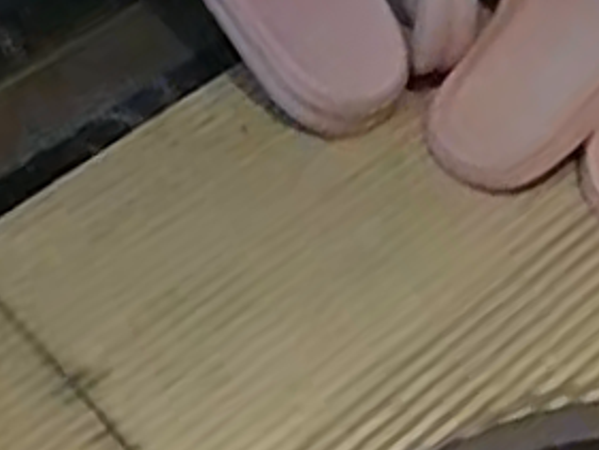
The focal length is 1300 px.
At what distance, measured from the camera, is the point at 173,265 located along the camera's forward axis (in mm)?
685

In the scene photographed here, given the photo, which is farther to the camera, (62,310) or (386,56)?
(386,56)

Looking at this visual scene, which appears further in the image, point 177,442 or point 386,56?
point 386,56

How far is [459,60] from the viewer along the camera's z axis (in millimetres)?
740

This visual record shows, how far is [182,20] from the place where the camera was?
0.77m

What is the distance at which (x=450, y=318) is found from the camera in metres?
0.68

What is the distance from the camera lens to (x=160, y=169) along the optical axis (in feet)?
2.35

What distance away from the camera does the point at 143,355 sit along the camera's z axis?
0.66 meters

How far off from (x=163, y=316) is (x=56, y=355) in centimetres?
5.7

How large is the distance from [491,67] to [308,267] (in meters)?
0.16

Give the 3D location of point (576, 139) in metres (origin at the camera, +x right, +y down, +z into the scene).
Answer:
(0.148, -0.046, 0.710)

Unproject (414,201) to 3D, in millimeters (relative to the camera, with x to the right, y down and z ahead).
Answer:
(62, -13, 715)

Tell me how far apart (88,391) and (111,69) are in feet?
0.69

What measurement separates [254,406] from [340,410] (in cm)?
4.1

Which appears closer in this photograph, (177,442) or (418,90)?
(177,442)

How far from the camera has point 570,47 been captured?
0.72 meters

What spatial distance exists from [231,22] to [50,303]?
0.19 m

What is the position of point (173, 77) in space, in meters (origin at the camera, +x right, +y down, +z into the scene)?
(-0.075, -0.088, 0.774)

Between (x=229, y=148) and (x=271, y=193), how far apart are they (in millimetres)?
39

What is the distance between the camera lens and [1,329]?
2.187ft

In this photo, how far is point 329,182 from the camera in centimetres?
72.4
